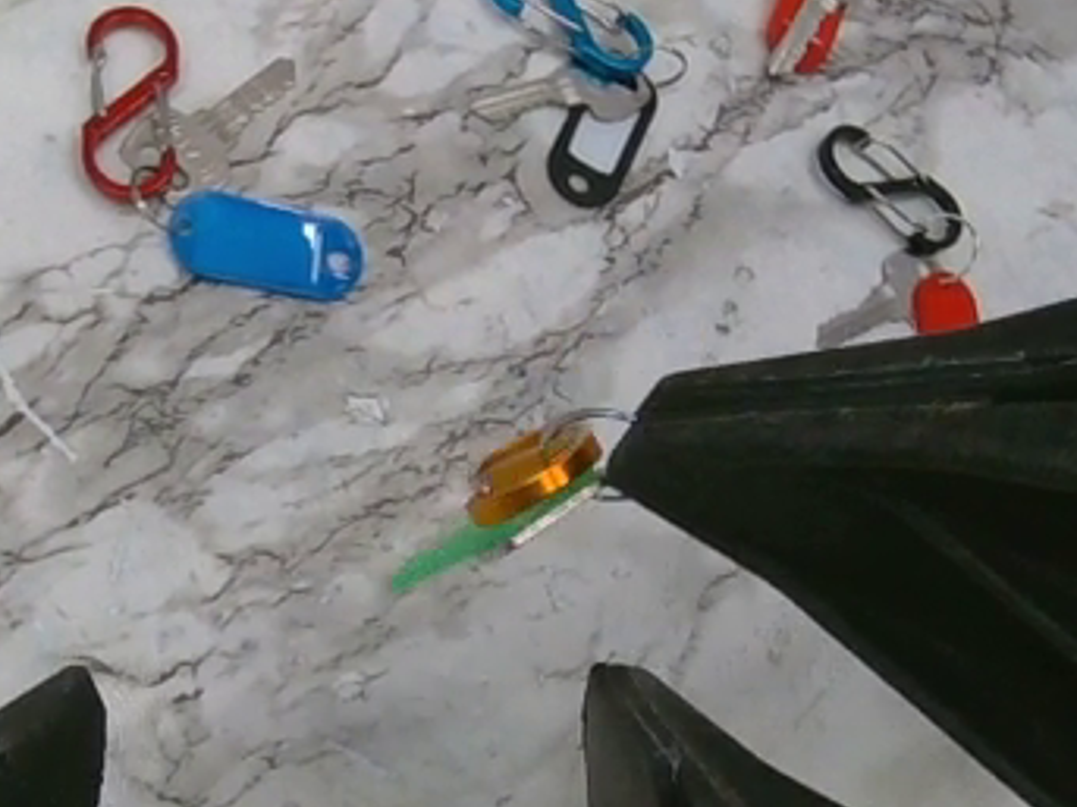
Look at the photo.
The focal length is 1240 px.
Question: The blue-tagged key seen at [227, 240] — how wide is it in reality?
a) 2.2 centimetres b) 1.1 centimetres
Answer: a) 2.2 centimetres

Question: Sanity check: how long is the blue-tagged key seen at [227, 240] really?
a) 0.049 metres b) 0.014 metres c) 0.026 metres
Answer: a) 0.049 metres

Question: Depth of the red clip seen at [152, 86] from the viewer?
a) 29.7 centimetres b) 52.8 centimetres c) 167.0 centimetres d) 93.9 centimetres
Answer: a) 29.7 centimetres

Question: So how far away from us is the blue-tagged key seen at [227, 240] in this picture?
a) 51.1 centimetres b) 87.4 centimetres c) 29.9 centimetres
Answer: c) 29.9 centimetres

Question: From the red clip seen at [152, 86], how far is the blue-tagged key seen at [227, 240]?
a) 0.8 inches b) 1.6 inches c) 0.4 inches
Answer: b) 1.6 inches

